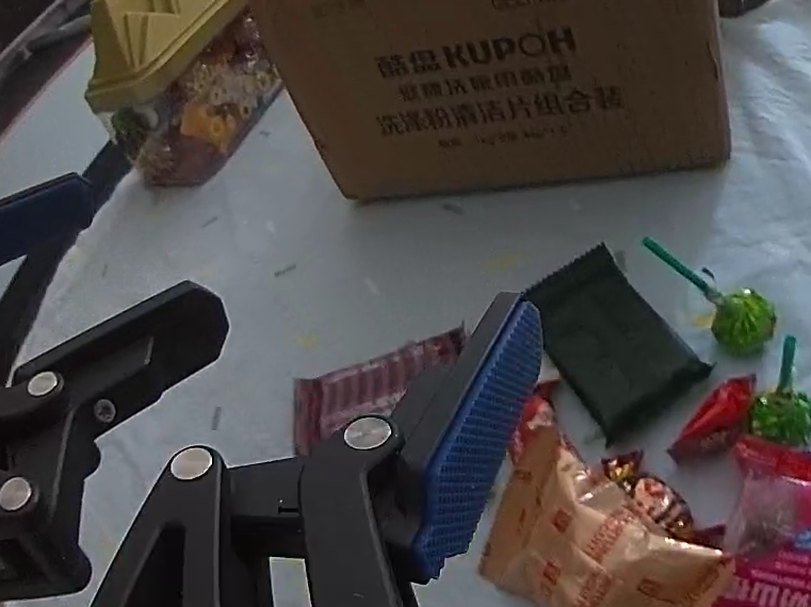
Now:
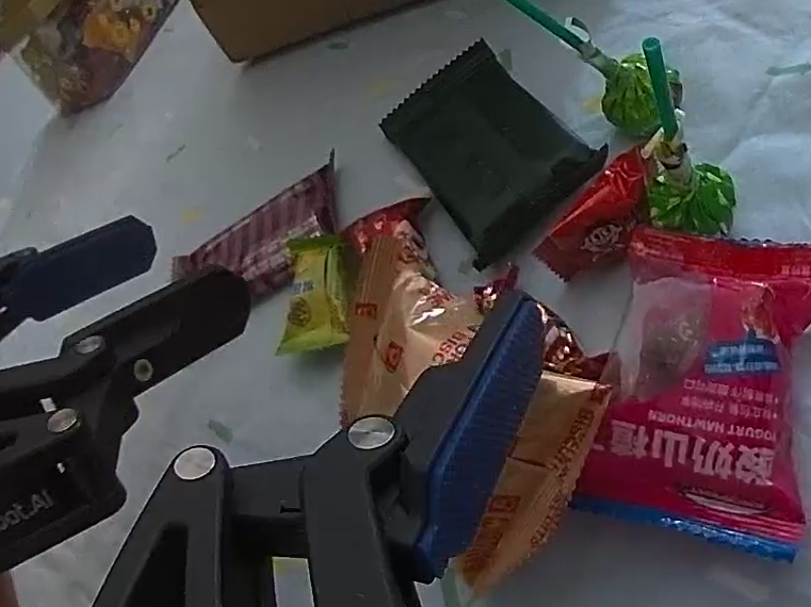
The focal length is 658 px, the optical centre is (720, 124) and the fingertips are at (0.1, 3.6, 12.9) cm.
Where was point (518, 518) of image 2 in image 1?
out of view
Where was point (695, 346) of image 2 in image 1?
[789, 531]
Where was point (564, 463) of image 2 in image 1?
[690, 602]
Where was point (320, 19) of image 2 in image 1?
[439, 181]
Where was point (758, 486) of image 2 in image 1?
out of view
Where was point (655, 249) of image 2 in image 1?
[755, 452]
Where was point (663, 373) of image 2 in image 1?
[763, 546]
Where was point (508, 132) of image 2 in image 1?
[631, 336]
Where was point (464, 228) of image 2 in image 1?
[592, 410]
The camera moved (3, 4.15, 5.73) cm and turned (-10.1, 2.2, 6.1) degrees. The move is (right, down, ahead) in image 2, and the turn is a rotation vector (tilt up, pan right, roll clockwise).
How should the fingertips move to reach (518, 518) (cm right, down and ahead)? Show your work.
Match in image 1: out of view, so can't triangulate
Depth by eye: about 11.6 cm
Right of the camera: about -4.3 cm
Down from the camera: about 8.3 cm
Offset = (right, down, depth) - fingertips = (-4.3, 8.3, 11.6) - (0.1, 3.6, 12.9) = (-4.4, 4.7, -1.3) cm
Between the fingers? no
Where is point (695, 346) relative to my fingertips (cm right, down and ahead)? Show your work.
Match in image 1: (789, 531)
Lens distortion: too large to triangulate
Depth by eye: about 13.3 cm
Right of the camera: about -0.5 cm
Down from the camera: about 4.7 cm
Offset = (right, down, depth) - fingertips = (-0.5, 4.7, 13.3) - (0.1, 3.6, 12.9) = (-0.6, 1.1, 0.4) cm
Between the fingers? maybe
